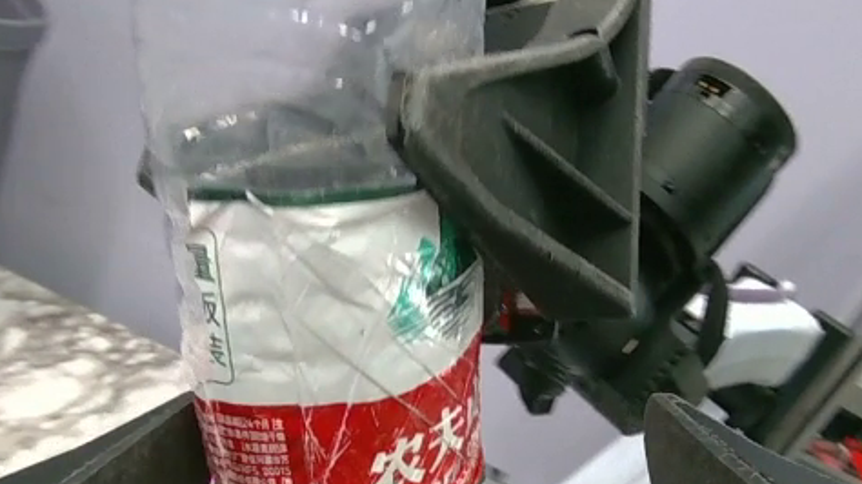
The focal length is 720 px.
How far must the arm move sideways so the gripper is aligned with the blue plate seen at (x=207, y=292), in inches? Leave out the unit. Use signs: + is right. not in frame
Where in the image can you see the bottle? (x=330, y=423)
